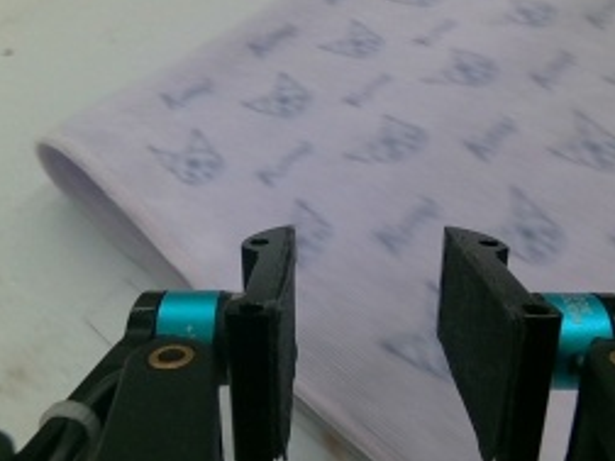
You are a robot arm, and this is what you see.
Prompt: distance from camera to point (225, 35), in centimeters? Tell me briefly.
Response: The depth of point (225, 35) is 28.5 centimeters.

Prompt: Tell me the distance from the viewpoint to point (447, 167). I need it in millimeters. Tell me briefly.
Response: Point (447, 167) appears at a camera distance of 216 millimeters.

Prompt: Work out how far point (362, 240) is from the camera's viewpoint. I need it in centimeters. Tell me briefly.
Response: Point (362, 240) appears at a camera distance of 19.7 centimeters.

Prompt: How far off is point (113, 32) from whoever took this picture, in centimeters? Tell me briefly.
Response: Point (113, 32) lies at roughly 29.5 centimeters from the camera.

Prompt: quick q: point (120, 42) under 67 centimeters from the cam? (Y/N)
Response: Y

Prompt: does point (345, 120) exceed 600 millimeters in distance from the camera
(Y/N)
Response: N

